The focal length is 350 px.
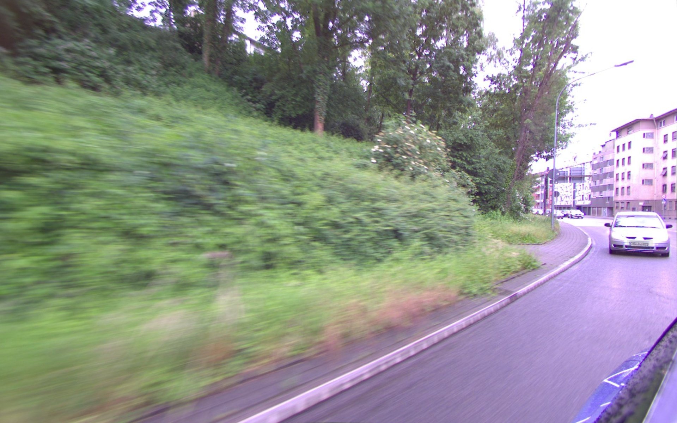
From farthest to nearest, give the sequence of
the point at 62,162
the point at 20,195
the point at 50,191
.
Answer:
the point at 62,162 → the point at 50,191 → the point at 20,195

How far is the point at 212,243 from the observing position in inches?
164

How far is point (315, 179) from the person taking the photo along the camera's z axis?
6874mm

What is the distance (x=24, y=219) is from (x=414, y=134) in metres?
12.8

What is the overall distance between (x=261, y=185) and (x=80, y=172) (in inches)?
85.6

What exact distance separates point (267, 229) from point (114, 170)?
1.96 meters

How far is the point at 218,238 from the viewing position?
14.0ft

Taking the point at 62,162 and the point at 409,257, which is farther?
the point at 409,257

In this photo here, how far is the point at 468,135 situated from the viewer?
22255 millimetres

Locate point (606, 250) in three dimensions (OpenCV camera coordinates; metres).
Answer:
(10.52, 1.60, 13.52)

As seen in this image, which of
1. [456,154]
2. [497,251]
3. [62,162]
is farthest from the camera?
[456,154]

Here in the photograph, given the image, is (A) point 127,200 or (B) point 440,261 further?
(B) point 440,261

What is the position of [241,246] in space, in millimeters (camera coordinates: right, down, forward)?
(-1194, 490, 4518)

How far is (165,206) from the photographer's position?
4.18 m

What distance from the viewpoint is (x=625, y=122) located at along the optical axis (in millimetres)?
69273

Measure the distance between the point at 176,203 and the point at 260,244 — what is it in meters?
1.19

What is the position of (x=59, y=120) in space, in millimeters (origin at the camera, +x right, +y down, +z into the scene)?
(-3600, -1094, 4583)

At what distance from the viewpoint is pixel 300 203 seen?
245 inches

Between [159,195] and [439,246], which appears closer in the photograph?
[159,195]

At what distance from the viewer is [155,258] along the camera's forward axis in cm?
373

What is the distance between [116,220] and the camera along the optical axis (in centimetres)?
376

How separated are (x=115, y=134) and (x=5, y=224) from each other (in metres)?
2.01

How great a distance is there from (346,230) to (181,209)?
104 inches
